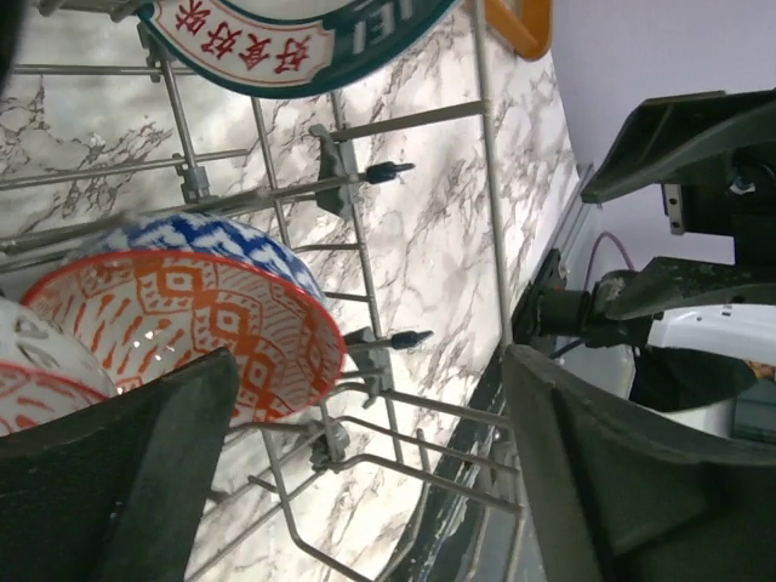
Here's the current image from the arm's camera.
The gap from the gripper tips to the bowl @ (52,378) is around 8.4 cm.
